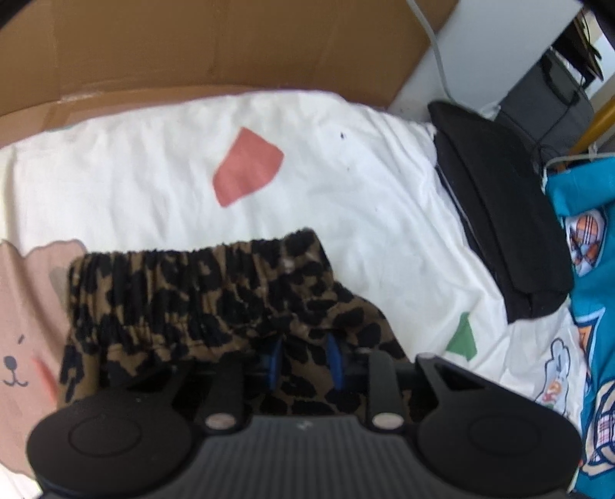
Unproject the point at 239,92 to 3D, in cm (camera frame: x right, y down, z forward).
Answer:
(-7.4, -20.4, 27.4)

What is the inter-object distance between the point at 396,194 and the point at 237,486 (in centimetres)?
24.9

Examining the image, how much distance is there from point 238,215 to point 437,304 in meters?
0.171

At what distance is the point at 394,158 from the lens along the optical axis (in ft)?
0.855

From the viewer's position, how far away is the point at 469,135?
297 millimetres

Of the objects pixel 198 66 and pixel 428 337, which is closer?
pixel 428 337

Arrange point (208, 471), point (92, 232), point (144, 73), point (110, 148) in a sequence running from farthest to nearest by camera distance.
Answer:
point (144, 73) → point (110, 148) → point (92, 232) → point (208, 471)

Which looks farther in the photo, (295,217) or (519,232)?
(519,232)

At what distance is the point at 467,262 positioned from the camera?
0.242 meters

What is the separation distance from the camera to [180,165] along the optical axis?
7.96 inches

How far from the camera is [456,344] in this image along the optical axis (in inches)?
8.24

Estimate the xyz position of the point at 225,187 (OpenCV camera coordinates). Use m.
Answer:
(-0.060, -0.064, 0.206)

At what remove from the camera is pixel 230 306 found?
14.2 centimetres

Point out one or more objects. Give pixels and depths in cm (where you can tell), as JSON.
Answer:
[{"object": "bed sheet", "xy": [346, 200], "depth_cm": 23.2}, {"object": "leopard-print garment", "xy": [200, 292]}, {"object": "bedsheet", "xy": [346, 173], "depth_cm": 24.3}]

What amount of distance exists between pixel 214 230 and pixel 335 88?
247 millimetres

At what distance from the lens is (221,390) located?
2.88 inches

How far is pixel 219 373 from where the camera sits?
0.082 meters

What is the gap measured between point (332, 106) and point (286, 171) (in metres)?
0.101
